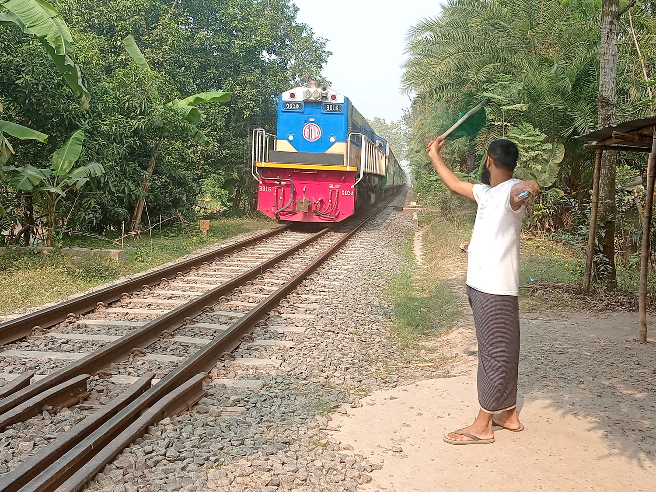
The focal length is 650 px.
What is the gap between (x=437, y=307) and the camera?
853 cm

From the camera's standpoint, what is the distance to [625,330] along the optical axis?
22.7 feet

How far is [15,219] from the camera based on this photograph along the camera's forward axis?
11.0 meters

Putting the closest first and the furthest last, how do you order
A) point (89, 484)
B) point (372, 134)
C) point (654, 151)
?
1. point (89, 484)
2. point (654, 151)
3. point (372, 134)

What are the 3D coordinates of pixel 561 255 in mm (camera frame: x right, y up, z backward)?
(4561, -179, -12494)

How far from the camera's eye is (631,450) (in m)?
3.89

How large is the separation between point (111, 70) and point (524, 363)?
1460 cm

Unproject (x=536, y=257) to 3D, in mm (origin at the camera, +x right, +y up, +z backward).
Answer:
(3903, -221, -11987)

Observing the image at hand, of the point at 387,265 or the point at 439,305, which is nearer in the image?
the point at 439,305

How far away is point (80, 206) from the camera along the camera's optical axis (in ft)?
41.2

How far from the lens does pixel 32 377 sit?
4.82 meters

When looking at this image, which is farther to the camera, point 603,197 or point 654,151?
point 603,197

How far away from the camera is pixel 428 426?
4.35 meters

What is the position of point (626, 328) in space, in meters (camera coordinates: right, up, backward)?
(3.30, -0.91, -7.04)

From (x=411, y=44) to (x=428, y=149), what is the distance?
47.4 feet

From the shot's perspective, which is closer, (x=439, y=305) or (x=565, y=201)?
(x=439, y=305)

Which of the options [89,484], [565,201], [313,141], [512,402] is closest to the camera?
[89,484]

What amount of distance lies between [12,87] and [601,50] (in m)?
9.38

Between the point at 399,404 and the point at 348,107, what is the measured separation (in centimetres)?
1291

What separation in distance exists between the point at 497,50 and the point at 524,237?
4585 millimetres

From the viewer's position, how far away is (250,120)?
20778 mm

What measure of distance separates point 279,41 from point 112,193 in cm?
1089

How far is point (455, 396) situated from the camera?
4.96 metres
